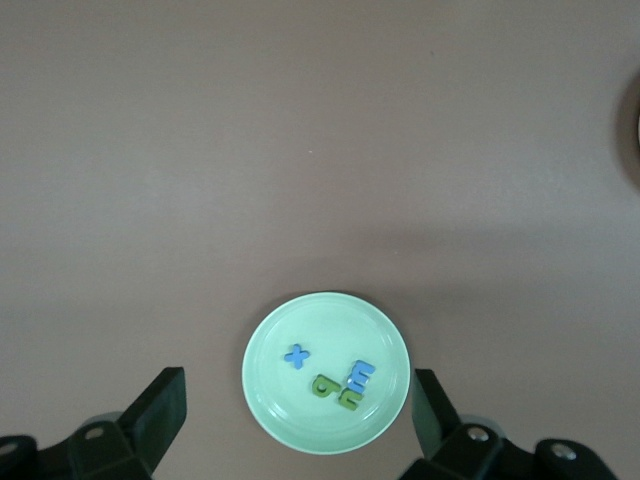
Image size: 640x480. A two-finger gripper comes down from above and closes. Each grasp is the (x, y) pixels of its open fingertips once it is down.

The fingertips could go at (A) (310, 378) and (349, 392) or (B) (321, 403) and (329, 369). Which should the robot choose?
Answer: B

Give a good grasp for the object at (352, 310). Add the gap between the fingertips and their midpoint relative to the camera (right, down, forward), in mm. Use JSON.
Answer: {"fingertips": [[329, 406], [330, 365]], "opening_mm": 53, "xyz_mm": [8, 178, 486]}

